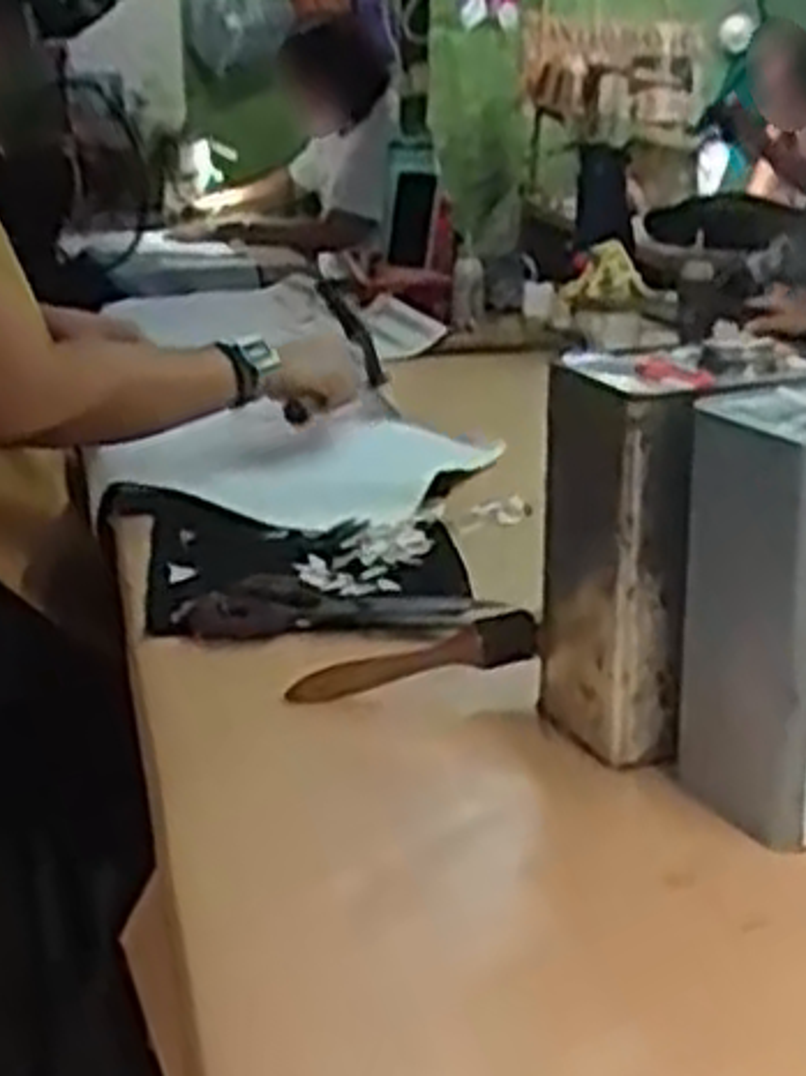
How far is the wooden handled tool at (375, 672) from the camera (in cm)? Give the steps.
Opposite edges: (283, 698), (539, 628)
Physical size parallel to the image plane ≈ 17.5 cm
Size in pixels = √((539 − 283)² + (698 − 628)²) = 265 px
Focal length ≈ 1500 px
Distance from the camera = focal length × physical size ÷ size in pixels = 1500 × 17.5 ÷ 265 = 99.1 cm
